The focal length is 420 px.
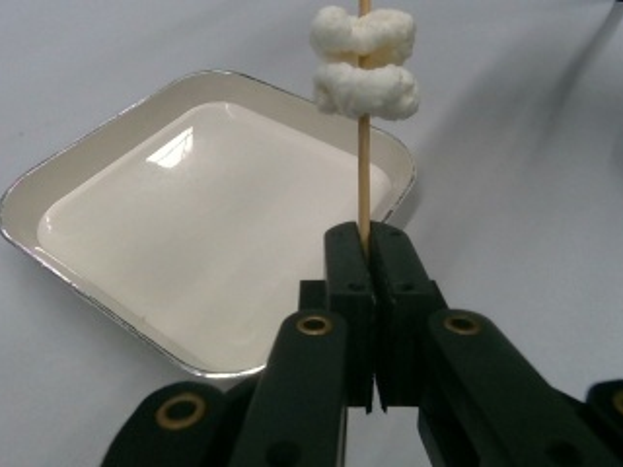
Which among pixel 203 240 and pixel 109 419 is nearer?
pixel 109 419

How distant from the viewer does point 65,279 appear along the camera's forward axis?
0.16 metres

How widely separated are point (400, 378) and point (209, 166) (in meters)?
0.18

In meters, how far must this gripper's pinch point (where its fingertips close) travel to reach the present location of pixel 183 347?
0.09

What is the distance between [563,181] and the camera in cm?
22.9

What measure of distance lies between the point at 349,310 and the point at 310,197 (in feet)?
0.46

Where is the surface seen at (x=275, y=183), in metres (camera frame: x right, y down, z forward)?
(-0.018, -0.026, 0.218)

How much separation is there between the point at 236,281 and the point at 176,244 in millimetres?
35

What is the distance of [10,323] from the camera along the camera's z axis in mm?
168

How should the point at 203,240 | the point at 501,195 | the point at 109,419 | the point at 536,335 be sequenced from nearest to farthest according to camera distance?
the point at 109,419
the point at 536,335
the point at 203,240
the point at 501,195

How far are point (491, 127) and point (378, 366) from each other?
0.22m

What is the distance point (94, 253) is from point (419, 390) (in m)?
0.16

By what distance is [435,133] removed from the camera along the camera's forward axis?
0.832 ft

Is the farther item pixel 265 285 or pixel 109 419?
pixel 265 285

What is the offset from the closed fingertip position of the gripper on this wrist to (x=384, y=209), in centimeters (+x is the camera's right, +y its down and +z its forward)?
(2.4, -1.9, 9.2)

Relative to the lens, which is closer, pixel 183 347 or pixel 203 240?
pixel 183 347

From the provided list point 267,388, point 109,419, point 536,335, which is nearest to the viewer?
point 267,388

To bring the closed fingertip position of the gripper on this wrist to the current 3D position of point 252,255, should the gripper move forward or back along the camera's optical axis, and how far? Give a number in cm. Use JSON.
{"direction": "forward", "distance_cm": 7.7}

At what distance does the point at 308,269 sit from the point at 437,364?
124 millimetres

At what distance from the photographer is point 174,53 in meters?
0.30

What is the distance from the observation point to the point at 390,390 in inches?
2.99

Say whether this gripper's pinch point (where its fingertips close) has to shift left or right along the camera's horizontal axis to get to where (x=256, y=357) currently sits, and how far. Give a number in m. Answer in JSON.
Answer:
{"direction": "left", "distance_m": 0.032}

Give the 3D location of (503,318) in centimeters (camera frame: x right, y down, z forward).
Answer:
(8.1, 3.6, 17.6)

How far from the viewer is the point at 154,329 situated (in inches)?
6.54

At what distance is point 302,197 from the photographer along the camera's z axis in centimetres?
21.3

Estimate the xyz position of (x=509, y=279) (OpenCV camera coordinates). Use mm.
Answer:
(89, 21, 188)

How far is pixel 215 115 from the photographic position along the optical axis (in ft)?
0.83
